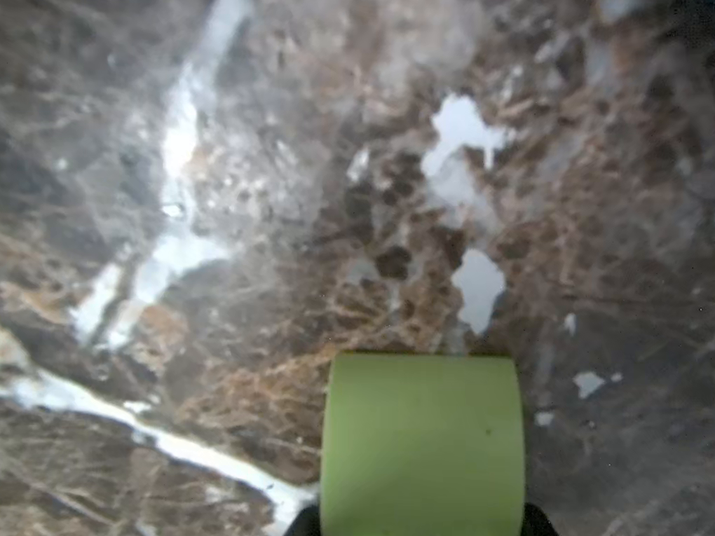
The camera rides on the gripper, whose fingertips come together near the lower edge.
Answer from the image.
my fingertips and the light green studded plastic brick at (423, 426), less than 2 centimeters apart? nope
